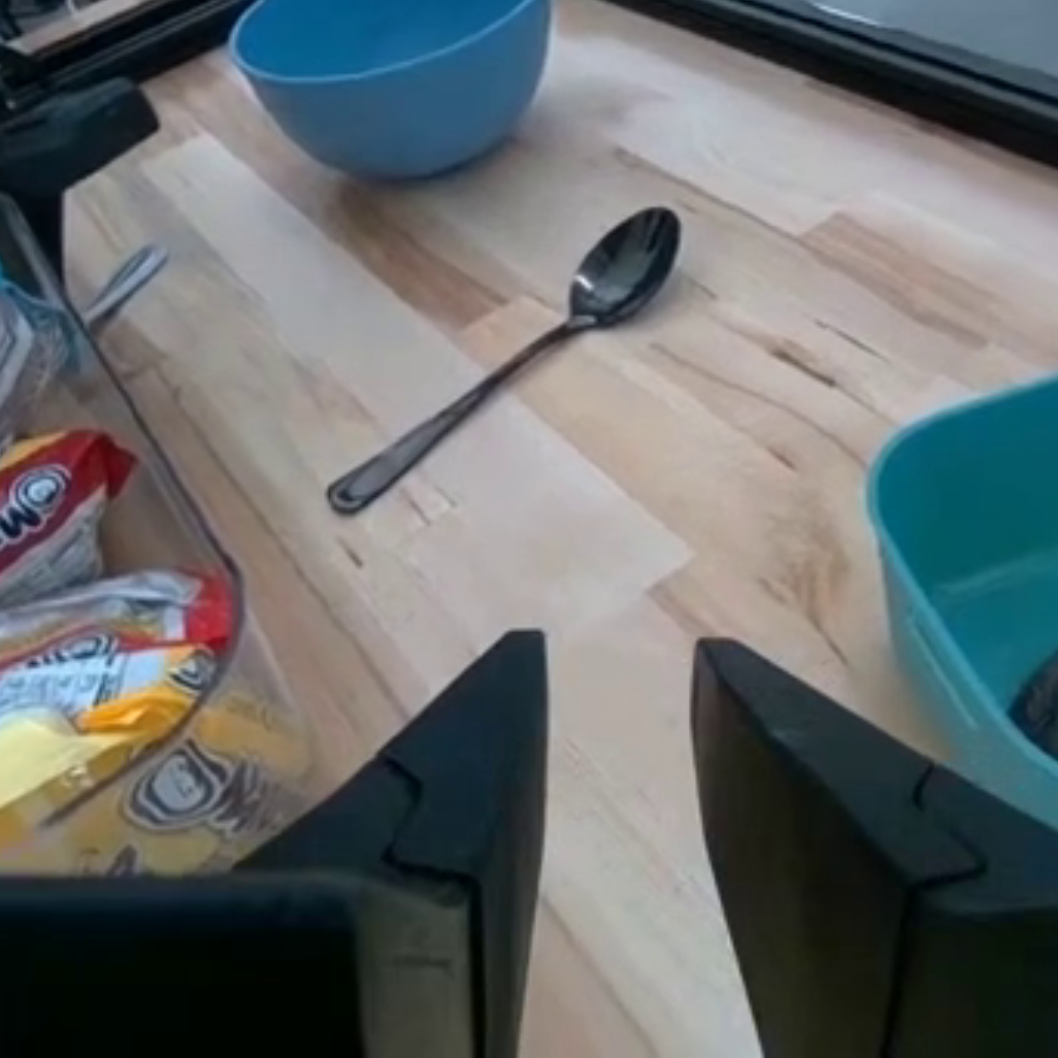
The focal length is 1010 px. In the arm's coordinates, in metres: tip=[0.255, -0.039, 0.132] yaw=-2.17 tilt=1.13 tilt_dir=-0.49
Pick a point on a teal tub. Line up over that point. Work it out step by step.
Teal tub: pixel (1010, 592)
Going straight down, the gripper lands: below the picture
Gap right in the picture ≈ 0.092 m
Gap up in the picture ≈ 0.110 m
Picture right, in the arm's axes = (cos(yaw), sin(yaw)) = (cos(-2.17), sin(-2.17)) = (-0.564, -0.826)
Picture up, in the arm's axes = (-sin(yaw), cos(yaw)) = (0.826, -0.564)
Move = gap right × picture right + gap up × picture up = 0.092 × (-0.564, -0.826) + 0.110 × (0.826, -0.564) = (0.039, -0.138) m
Target = tip + move = (0.255, -0.039) + (0.039, -0.138) = (0.294, -0.177) m
Length of the move = √(0.039² + (-0.138)²) = 0.143 m
Lined up before moving (within 0.02 m)? 0.143 ≥ 0.02, so no
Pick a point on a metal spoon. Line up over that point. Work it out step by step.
Metal spoon: pixel (623, 267)
Going straight down, the gripper lands: below the picture
Gap right in the picture ≈ -0.002 m
Gap up in the picture ≈ 0.265 m
Picture right, in the arm's axes = (cos(yaw), sin(yaw)) = (cos(-2.17), sin(-2.17)) = (-0.564, -0.826)
Picture up, in the arm's axes = (-sin(yaw), cos(yaw)) = (0.826, -0.564)
Move = gap right × picture right + gap up × picture up = -0.002 × (-0.564, -0.826) + 0.265 × (0.826, -0.564) = (0.220, -0.148) m
Target = tip + move = (0.255, -0.039) + (0.220, -0.148) = (0.475, -0.187) m
Length of the move = √(0.220² + (-0.148)²) = 0.265 m
Lined up before moving (within 0.02 m)? 0.265 ≥ 0.02, so no
